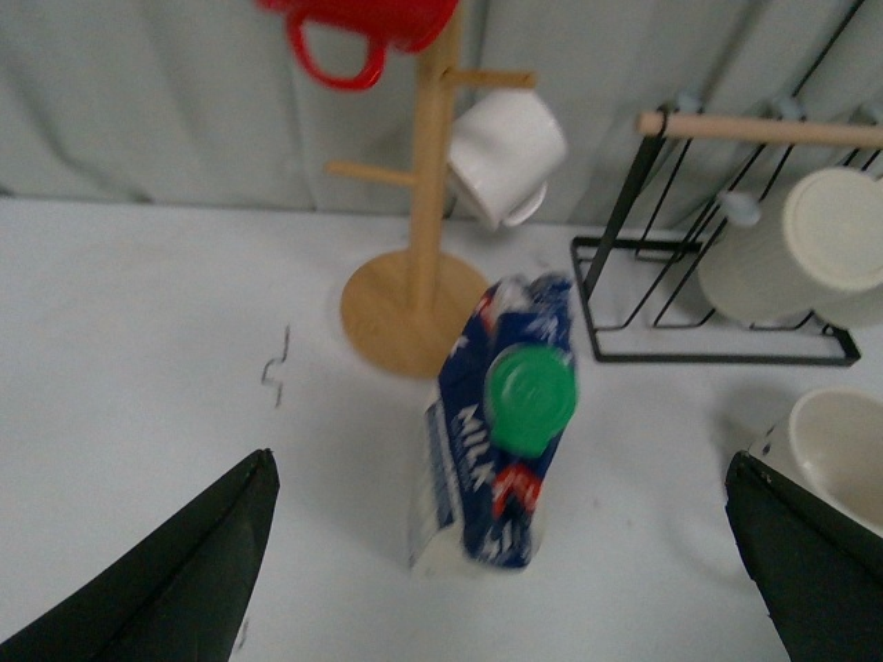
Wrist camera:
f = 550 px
How far do the fingertips need to slide left or right to match up with the green cap?
Answer: right: 2.1 cm
to get to the cup located at (507, 141), which way does the gripper go and how far on each axis
Answer: right: 3.1 cm, up: 0.7 cm, forward: 26.9 cm
How much farther forward along the tool axis is the green cap than the fingertips?
Answer: approx. 7.3 cm
